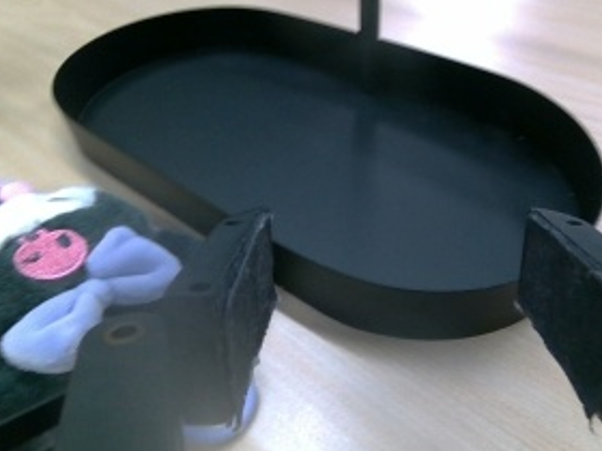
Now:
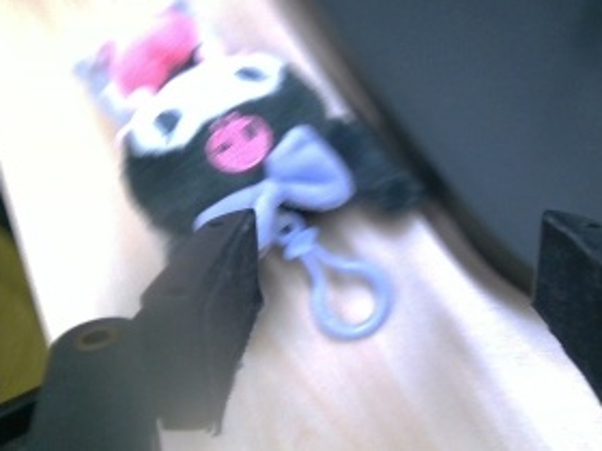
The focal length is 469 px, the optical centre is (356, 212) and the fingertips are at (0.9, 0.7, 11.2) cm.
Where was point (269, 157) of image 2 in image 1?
[90, 258]
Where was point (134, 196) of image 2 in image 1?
out of view
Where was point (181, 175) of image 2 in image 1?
out of view
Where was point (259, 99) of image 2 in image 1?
[72, 212]
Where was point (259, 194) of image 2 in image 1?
[82, 292]
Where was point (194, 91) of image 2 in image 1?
out of view
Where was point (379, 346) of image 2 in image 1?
[255, 437]
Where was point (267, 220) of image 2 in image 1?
[95, 318]
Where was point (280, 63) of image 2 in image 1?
[91, 190]
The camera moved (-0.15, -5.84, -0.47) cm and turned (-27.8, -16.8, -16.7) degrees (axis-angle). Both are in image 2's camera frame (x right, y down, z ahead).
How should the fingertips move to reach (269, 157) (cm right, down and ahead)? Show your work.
Same point in image 1: (90, 258)
Lens distortion: small
Corrected for the turn = (90, 258) rotated by (27.8, 16.8, 16.7) degrees = (264, -31)
Parallax in y = -31 - 157 = -188 px
Pixels from centre = -31 - 212 = -243 px
Depth = (focal length · move down - pixels from centre · move ahead) / parallax = (469 · (-5.84) - (-243) · (-0.47)) / (-188) = (-2738.96 - 114.21) / (-188) = -2853.17 / (-188) = 15.2 cm
Right of the camera = (x - centre x) · depth / focal length = (269 - 356) · 15.2 / 469 = -2.8 cm
Down from the camera = (y - centre y) · depth / focal length = (157 - 212) · 15.2 / 469 = -1.8 cm
From the fingertips = (right, down, depth) - fingertips = (-2.8, -1.8, 15.2) - (0.9, 0.7, 11.2) = (-3.7, -2.5, 4.0) cm
Between the fingers? no
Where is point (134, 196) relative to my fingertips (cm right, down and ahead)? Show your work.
Same point in image 1: out of view, so can't triangulate
Depth ≈ 15.4 cm
Right of the camera = (x - centre x) · depth / focal length = (134 - 356) · 15.4 / 469 = -7.3 cm
Down from the camera = (y - centre y) · depth / focal length = (196 - 212) · 15.4 / 469 = -0.5 cm
From the fingertips = (right, down, depth) - fingertips = (-7.3, -0.5, 15.4) - (0.9, 0.7, 11.2) = (-8.2, -1.2, 4.2) cm
Between the fingers? no
